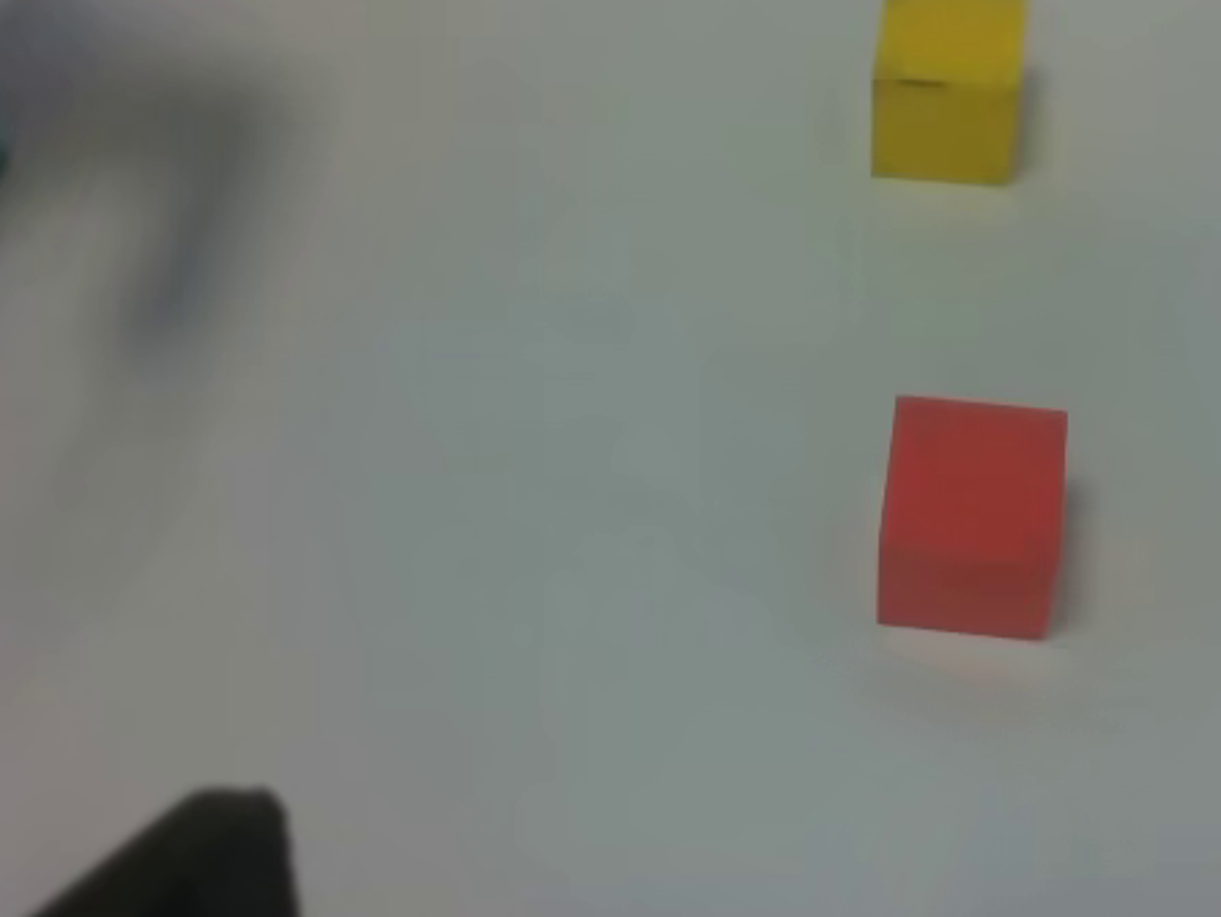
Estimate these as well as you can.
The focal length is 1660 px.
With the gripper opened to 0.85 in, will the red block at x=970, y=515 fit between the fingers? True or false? False
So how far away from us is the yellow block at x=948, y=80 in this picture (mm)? 451 mm
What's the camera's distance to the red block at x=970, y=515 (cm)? 37.1 cm
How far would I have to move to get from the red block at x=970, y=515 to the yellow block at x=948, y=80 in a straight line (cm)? 13.9 cm
